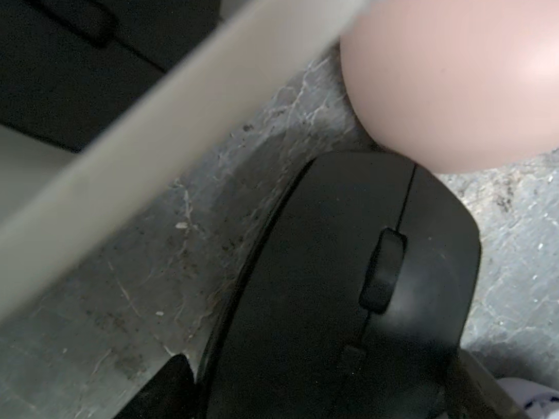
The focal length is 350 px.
> Measuring distance in pixels from the image's bottom edge, which of the black mouse @ (340,304) or the pink mouse @ (522,47) is farther?
the pink mouse
> Sweeping your eyes across this photo in one direction, from which side, right or left, should you start so that the pink mouse @ (522,47) is seen before the black mouse @ (340,304)?
right
> If a line-scan sensor read this frame column by column starting from the right edge, which would it capture first, the pink mouse @ (522,47) or the black mouse @ (340,304)?
the pink mouse
